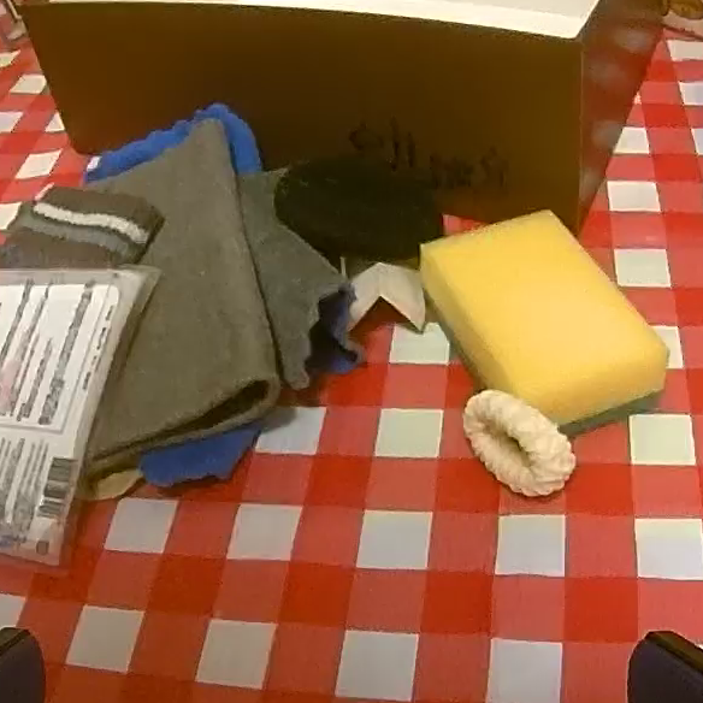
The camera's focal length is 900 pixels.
If the white scrunchie were pushed to the left in the image, would it end up nearer the photo's centre?
A. yes
B. no
=> A
For a narrow frame that holds only half the photo, left or right, which half should go in so the yellow sponge is excluded?
A. right
B. left
=> B
Using clock directions with 12 straight ahead, is the yellow sponge nearer 9 o'clock or 3 o'clock for someone in front of the camera facing it?
A. 3 o'clock
B. 9 o'clock
=> B
